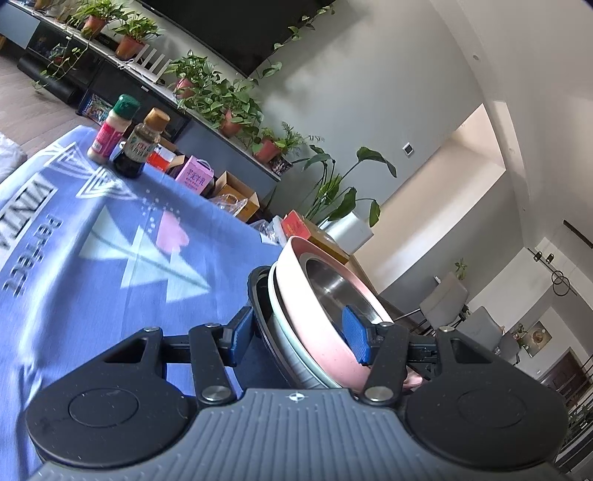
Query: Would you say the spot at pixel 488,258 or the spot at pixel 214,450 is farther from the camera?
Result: spot at pixel 488,258
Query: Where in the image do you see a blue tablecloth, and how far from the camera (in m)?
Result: 111,241, 0.23 metres
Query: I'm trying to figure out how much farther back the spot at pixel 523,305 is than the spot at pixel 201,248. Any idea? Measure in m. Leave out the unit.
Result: 2.52
